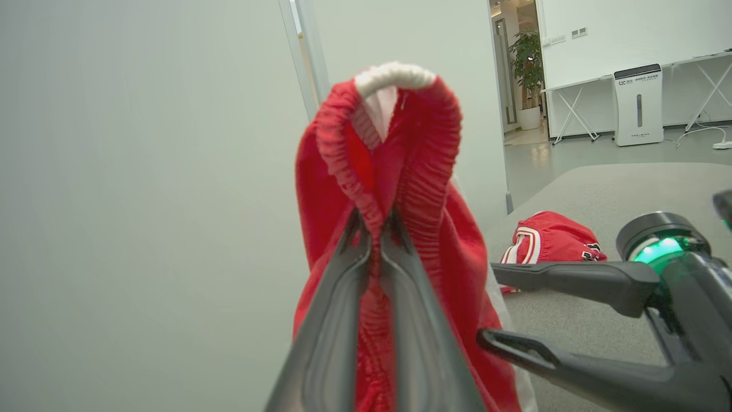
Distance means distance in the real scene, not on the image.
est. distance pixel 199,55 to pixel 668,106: 381 cm
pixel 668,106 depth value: 251 cm
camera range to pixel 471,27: 110 cm
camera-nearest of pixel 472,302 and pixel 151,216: pixel 472,302
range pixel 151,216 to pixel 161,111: 18 cm
